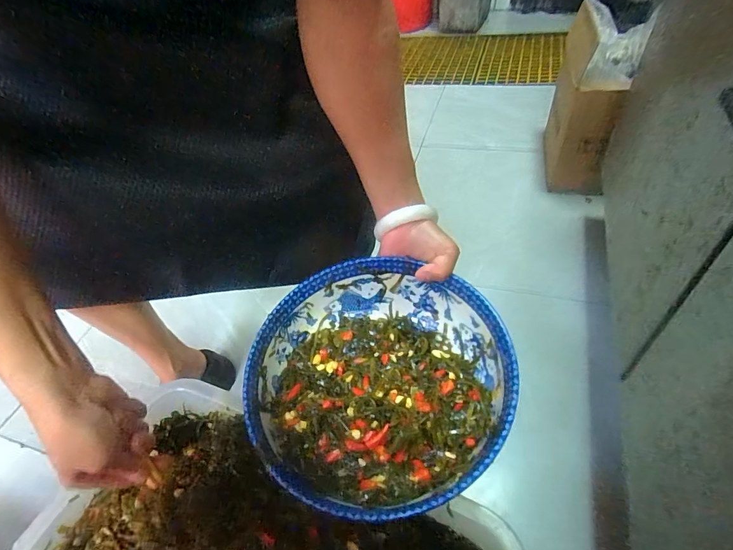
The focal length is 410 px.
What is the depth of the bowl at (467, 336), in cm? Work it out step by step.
Opposite edges: (243, 389), (519, 389)
Actual size ≈ 26.8 cm
Size in the image = 519 - 243 = 276 px
Depth = focal length · actual size / size in the image = 410 · 26.8 / 276 = 39.8 cm
